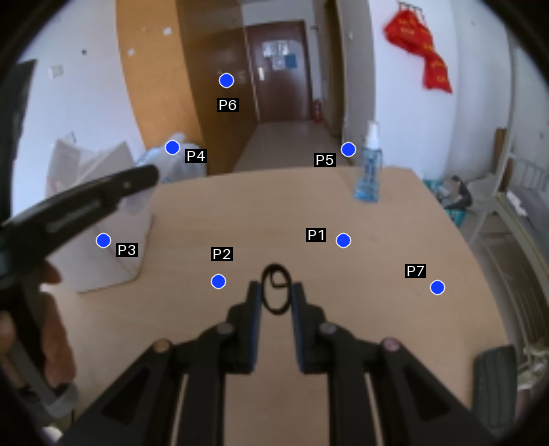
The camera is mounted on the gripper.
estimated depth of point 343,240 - 26.2 centimeters
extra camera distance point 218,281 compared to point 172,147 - 6.2 centimeters
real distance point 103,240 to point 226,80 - 241.1 centimeters
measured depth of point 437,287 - 18.7 centimeters
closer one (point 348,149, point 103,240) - point 103,240
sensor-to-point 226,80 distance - 185.2 centimeters
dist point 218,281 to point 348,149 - 211.2 centimeters
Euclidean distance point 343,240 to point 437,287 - 13.7 centimeters
